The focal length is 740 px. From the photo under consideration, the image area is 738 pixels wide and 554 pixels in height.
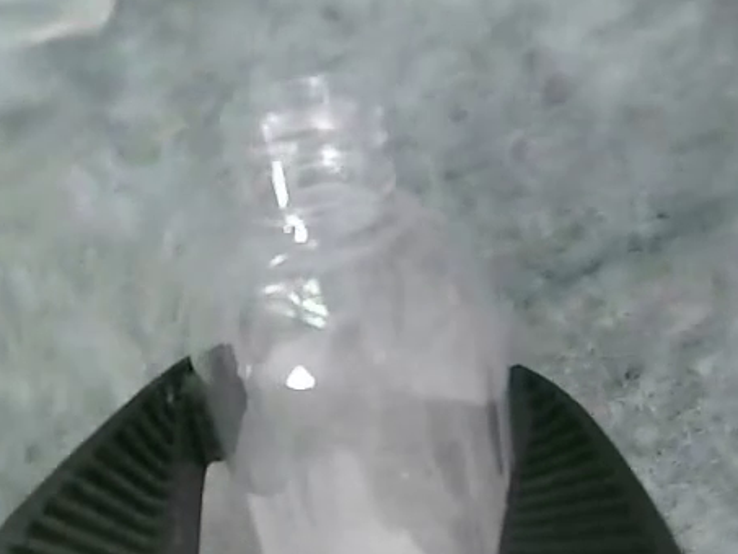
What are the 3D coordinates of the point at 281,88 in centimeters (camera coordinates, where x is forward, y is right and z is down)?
(14.3, -1.7, -3.7)

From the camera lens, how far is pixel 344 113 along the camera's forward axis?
146 mm

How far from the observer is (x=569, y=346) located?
0.172 m

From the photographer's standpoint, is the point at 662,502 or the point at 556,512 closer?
the point at 556,512

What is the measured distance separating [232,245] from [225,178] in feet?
0.046

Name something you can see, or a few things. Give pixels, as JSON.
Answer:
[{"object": "clear uncapped bottle", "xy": [321, 276]}]

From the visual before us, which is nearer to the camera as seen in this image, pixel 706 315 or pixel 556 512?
pixel 556 512

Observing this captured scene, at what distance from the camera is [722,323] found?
0.567 ft

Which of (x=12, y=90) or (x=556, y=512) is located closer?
(x=556, y=512)

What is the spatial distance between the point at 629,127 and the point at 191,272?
0.095 meters

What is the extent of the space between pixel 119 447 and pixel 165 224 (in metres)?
0.060

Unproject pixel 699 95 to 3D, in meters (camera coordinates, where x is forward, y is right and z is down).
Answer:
(0.151, 0.065, -0.036)

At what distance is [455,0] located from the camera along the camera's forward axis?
13.9 centimetres

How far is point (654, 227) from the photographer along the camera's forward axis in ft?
0.531

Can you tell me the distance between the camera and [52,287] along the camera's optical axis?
0.510ft

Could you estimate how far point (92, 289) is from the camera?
157mm

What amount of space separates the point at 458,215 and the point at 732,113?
57mm

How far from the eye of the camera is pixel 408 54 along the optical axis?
142 millimetres
